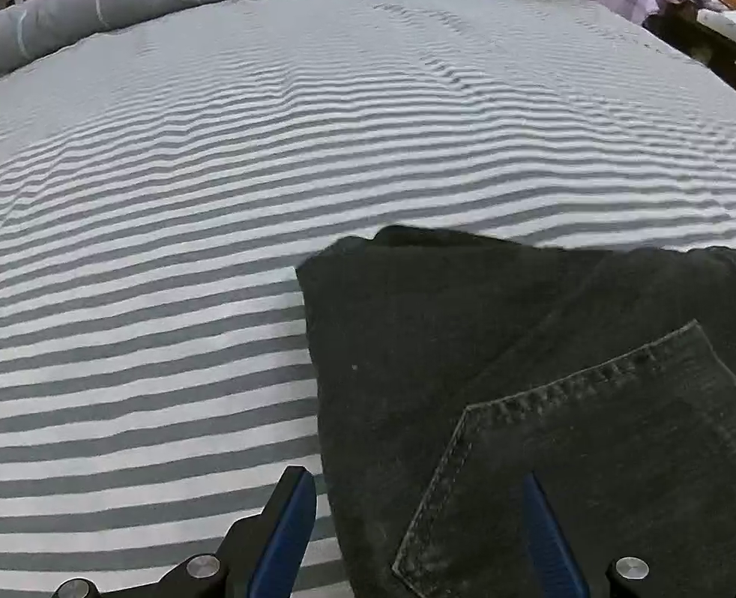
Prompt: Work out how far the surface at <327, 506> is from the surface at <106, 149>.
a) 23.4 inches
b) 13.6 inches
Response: b) 13.6 inches

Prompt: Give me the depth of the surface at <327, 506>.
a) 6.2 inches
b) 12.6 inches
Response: a) 6.2 inches

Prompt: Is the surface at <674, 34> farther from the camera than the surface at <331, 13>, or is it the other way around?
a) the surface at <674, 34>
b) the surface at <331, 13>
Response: a) the surface at <674, 34>

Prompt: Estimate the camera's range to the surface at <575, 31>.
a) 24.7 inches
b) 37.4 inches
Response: a) 24.7 inches

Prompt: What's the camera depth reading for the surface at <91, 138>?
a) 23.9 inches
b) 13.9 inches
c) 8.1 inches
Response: b) 13.9 inches

